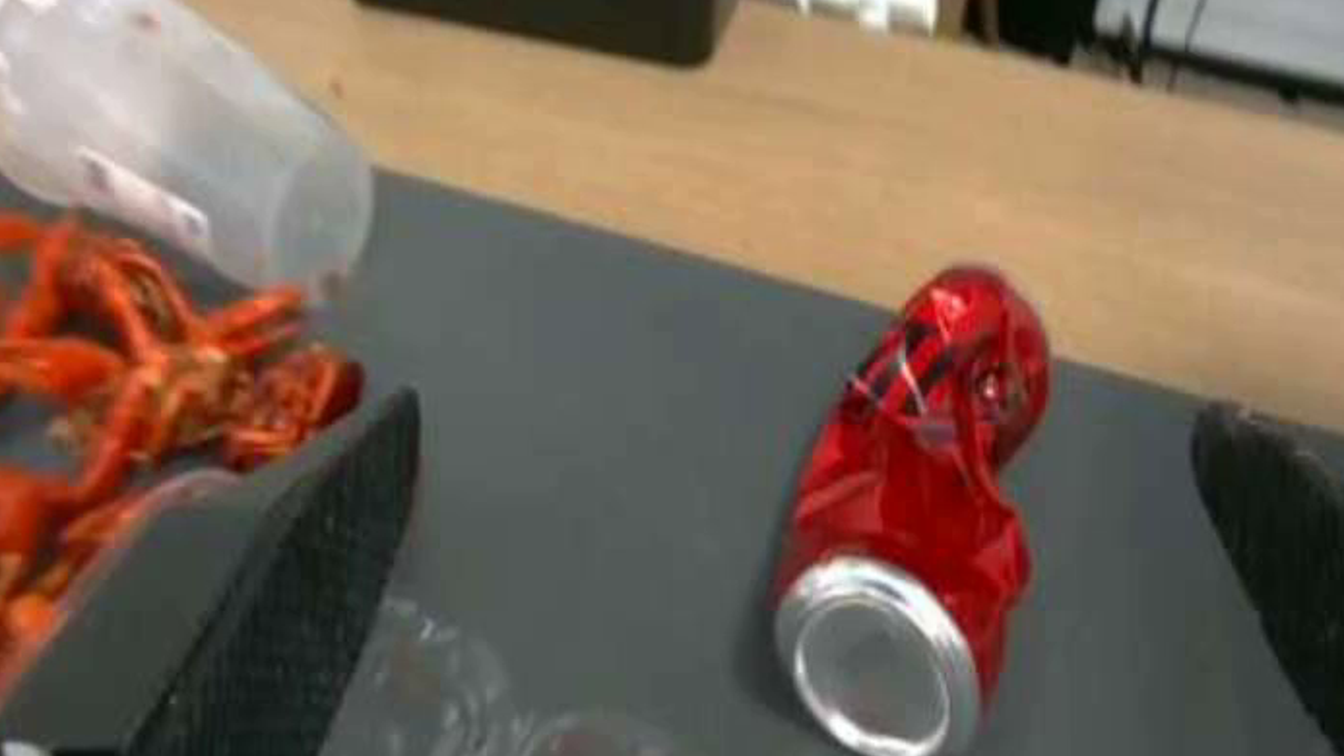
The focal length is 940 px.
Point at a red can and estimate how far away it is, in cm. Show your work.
Position in the image: (904, 565)
Endpoints: (803, 477), (1023, 542)
Size in the image = sqrt((1023 - 803)^2 + (542 - 477)^2) = 229 px
Physical size: about 7.0 cm
Distance = focal length * physical size / size in the image = 940 * 7.0 / 229 = 28.7 cm
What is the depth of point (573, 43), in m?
0.56
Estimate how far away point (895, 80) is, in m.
0.56
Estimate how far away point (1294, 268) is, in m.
0.46
